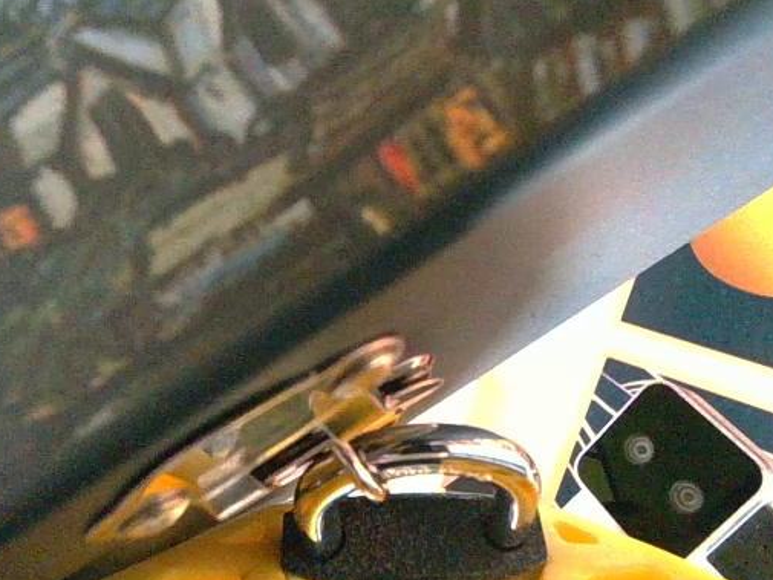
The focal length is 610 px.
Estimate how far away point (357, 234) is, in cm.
4.6
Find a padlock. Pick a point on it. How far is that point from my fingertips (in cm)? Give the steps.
Where the fingertips would meet: pixel (401, 540), depth ≈ 9.4 cm
Padlock: pixel (392, 573), depth ≈ 6.6 cm
Forward = object depth - fingertip depth = 6.6 - 9.4 = -2.8 cm
Right of the fingertips ≈ -0.1 cm
Down from the fingertips ≈ -0.6 cm
Distance = √(forward² + right² + down²) = √((-2.8)² + (-0.1)² + (-0.6)²) = 2.9 cm
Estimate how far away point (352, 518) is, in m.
0.070
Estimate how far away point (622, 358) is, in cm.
66.6
